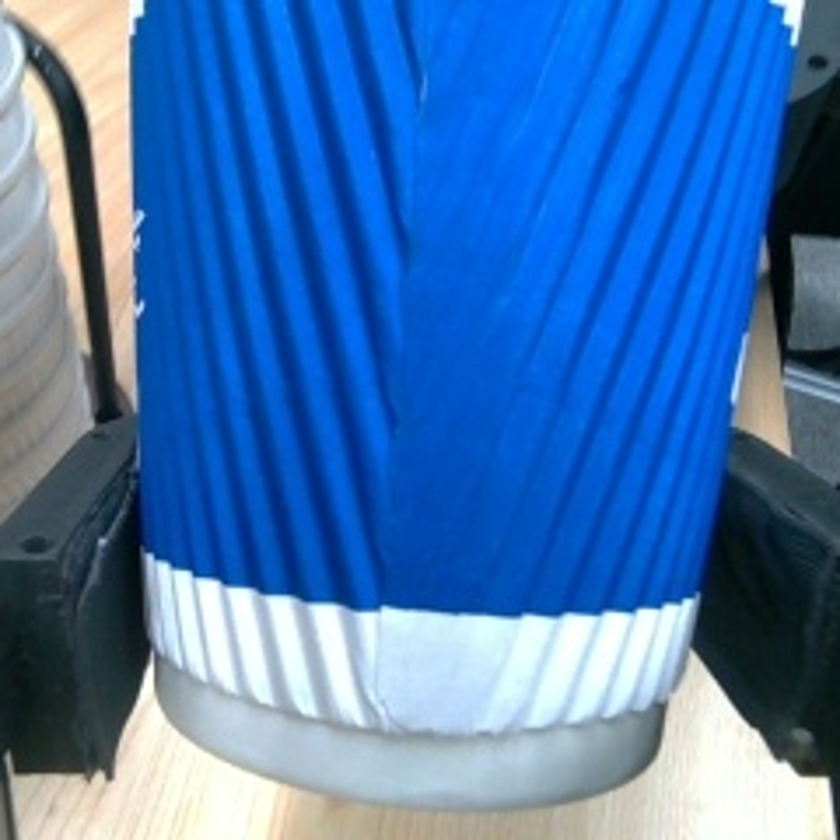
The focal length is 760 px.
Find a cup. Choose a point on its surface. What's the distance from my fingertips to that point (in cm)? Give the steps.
Where the fingertips would meet: pixel (399, 463), depth ≈ 11.2 cm
Cup: pixel (456, 183), depth ≈ 5.3 cm
Forward = object depth − fingertip depth = 5.3 − 11.2 = -5.9 cm
Right of the fingertips ≈ -0.2 cm
Down from the fingertips ≈ -2.3 cm
Straight-line distance = √(forward² + right² + down²) = √((-5.9)² + (-0.2)² + (-2.3)²) = 6.3 cm
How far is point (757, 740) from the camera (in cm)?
20.7
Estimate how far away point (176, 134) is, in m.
0.060
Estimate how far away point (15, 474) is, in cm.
19.0
